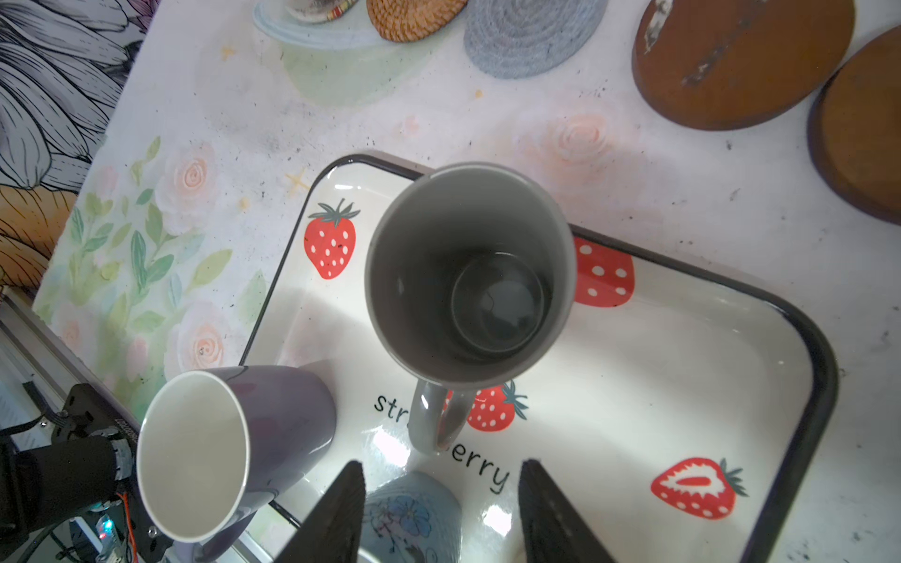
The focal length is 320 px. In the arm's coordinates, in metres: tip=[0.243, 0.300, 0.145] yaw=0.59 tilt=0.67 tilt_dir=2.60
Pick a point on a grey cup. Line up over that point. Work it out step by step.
Grey cup: at (489, 282)
Spot straight below the gripper: (498, 399)
Offset right in the picture ≈ -0.003 m
Offset up in the picture ≈ 0.076 m
Picture right, in the arm's axes = (cos(yaw), sin(yaw)) = (cos(0.59), sin(0.59)) = (0.831, 0.556)
Picture up, in the arm's axes = (-sin(yaw), cos(yaw)) = (-0.556, 0.831)
Move = offset right × picture right + offset up × picture up = -0.003 × (0.831, 0.556) + 0.076 × (-0.556, 0.831) = (-0.045, 0.061) m
Target = tip + move = (0.243, 0.300) + (-0.045, 0.061) = (0.198, 0.361) m
Length of the move = √((-0.045)² + 0.061²) = 0.076 m
Lined up already (within 0.02 m)? 0.076 ≥ 0.02, so no
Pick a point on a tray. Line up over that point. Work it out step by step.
Tray: at (683, 376)
Spot straight below the gripper: (498, 399)
Offset right in the picture ≈ 0.110 m
Offset up in the picture ≈ 0.018 m
Picture right, in the arm's axes = (cos(yaw), sin(yaw)) = (cos(0.59), sin(0.59)) = (0.831, 0.556)
Picture up, in the arm's axes = (-sin(yaw), cos(yaw)) = (-0.556, 0.831)
Move = offset right × picture right + offset up × picture up = 0.110 × (0.831, 0.556) + 0.018 × (-0.556, 0.831) = (0.081, 0.076) m
Target = tip + move = (0.243, 0.300) + (0.081, 0.076) = (0.324, 0.376) m
Length of the move = √(0.081² + 0.076²) = 0.111 m
Lined up already (within 0.02 m)? 0.111 ≥ 0.02, so no
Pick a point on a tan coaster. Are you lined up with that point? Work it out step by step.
Tan coaster: at (405, 20)
Spot straight below the gripper: (498, 399)
Offset right in the picture ≈ -0.072 m
Offset up in the picture ≈ 0.295 m
Picture right, in the arm's axes = (cos(yaw), sin(yaw)) = (cos(0.59), sin(0.59)) = (0.831, 0.556)
Picture up, in the arm's axes = (-sin(yaw), cos(yaw)) = (-0.556, 0.831)
Move = offset right × picture right + offset up × picture up = -0.072 × (0.831, 0.556) + 0.295 × (-0.556, 0.831) = (-0.224, 0.205) m
Target = tip + move = (0.243, 0.300) + (-0.224, 0.205) = (0.019, 0.505) m
Length of the move = √((-0.224)² + 0.205²) = 0.304 m
Lined up (within 0.02 m)? 0.304 ≥ 0.02, so no
